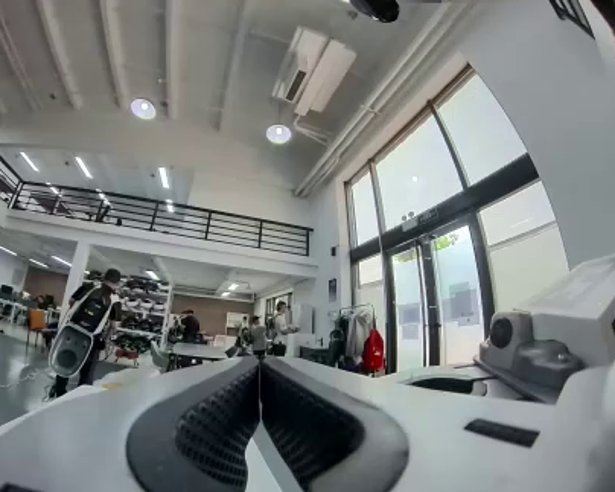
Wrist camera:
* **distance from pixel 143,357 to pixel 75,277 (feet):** 7.3
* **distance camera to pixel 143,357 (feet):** 12.4
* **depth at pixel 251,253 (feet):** 15.7
